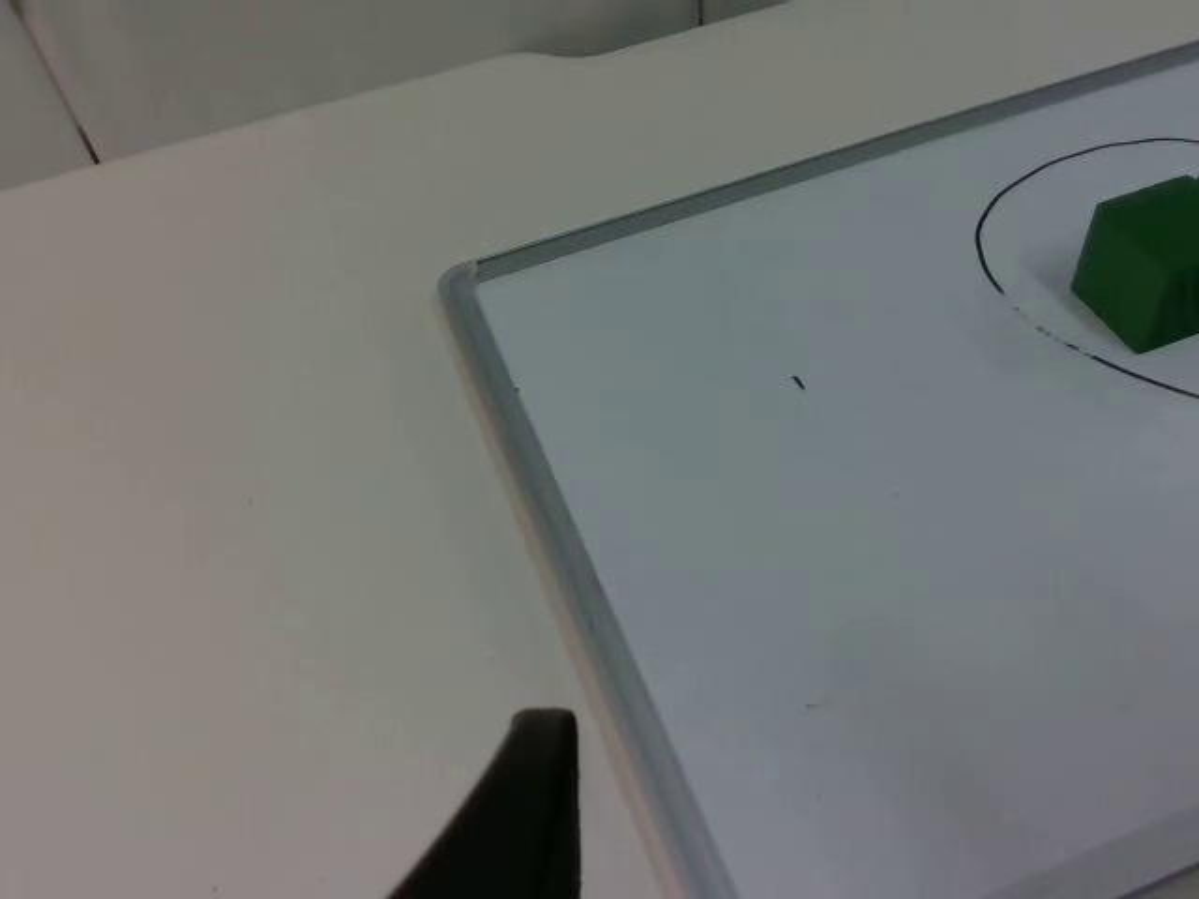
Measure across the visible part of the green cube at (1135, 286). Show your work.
Physical span ≈ 6.9 cm
Edge pixels: (1135, 191), (1135, 351)
Apparent span = 351 − 191 = 160 px
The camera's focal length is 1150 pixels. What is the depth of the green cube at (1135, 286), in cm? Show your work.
Distance = focal length × physical span / apparent span = 1150 × 6.9 / 160 = 49.6 cm
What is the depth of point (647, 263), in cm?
59.2
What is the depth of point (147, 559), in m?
0.495
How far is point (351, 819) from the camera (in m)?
0.407
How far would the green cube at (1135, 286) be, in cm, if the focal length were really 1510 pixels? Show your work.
Distance = focal length × physical span / apparent span = 1510 × 6.9 / 160 = 65.1 cm
